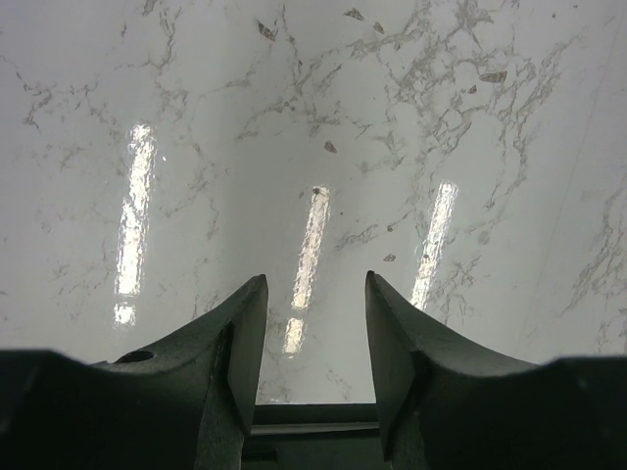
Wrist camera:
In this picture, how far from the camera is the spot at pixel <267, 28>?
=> 10 inches
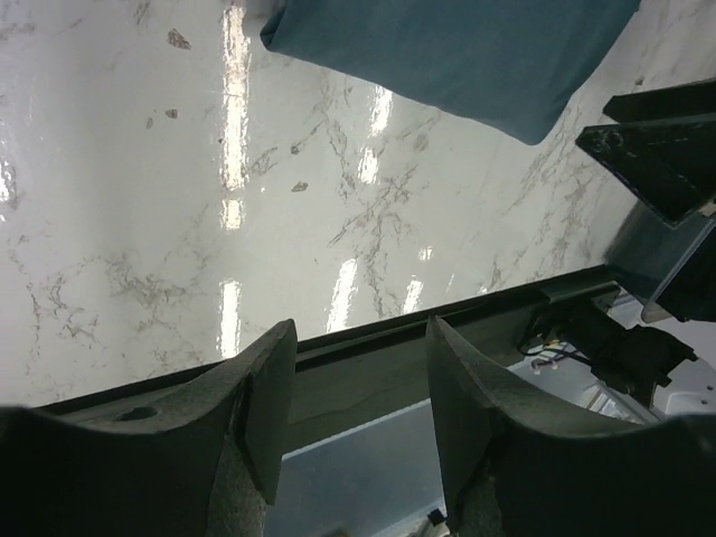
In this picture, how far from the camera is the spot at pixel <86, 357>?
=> 11 inches
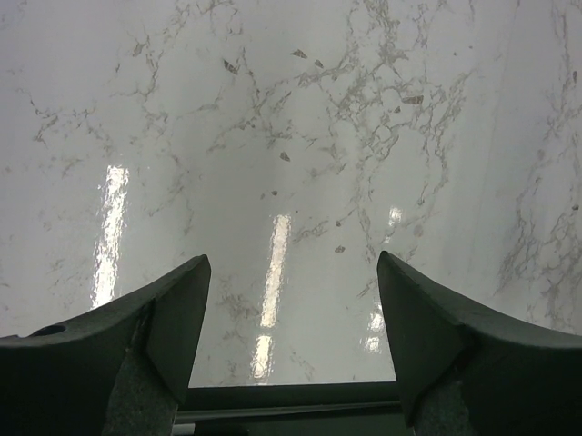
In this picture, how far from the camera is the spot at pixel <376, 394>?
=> 15 inches
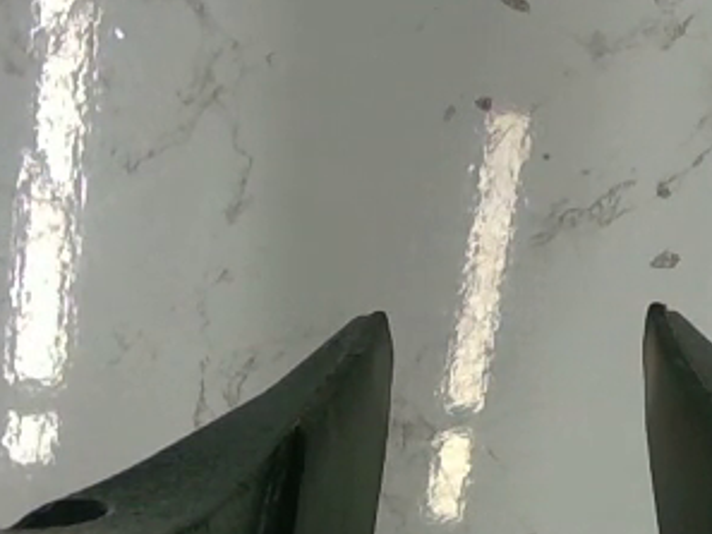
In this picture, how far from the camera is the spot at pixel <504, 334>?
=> 12 inches
